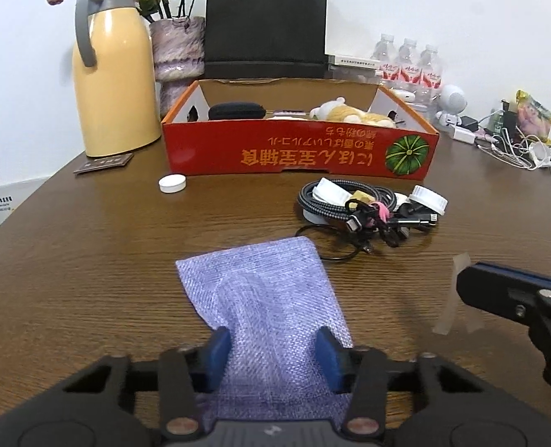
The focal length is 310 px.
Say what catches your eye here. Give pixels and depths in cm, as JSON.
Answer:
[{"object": "yellow thermos jug", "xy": [112, 77], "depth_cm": 37.9}, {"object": "white cap", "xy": [172, 183], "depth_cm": 31.7}, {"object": "black case", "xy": [236, 111], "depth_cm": 36.3}, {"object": "purple woven cloth pouch", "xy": [257, 288], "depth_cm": 18.6}, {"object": "black paper bag", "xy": [265, 28], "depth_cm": 54.7}, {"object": "plush toy", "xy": [350, 114], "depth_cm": 38.4}]

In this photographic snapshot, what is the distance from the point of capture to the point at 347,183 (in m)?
0.29

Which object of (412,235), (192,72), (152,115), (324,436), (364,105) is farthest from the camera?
(192,72)

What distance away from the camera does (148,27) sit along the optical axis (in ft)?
1.75

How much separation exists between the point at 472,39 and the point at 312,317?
0.89 m

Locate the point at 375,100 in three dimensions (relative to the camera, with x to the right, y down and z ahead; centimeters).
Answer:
(18.0, -22.8, 50.9)

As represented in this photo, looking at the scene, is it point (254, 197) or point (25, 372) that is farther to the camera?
point (254, 197)

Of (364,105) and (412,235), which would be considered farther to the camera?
(364,105)

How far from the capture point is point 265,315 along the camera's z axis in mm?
169

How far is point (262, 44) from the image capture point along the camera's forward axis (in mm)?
566

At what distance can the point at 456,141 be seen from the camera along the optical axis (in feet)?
2.00

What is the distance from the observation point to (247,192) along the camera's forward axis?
1.049ft

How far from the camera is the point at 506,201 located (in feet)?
1.17

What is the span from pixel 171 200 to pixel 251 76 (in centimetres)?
42.0

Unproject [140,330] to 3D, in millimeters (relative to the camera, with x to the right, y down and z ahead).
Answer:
(-83, 63, 166)

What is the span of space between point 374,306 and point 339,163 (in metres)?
0.21

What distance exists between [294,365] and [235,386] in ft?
0.10

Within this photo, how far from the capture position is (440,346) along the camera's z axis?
0.16m
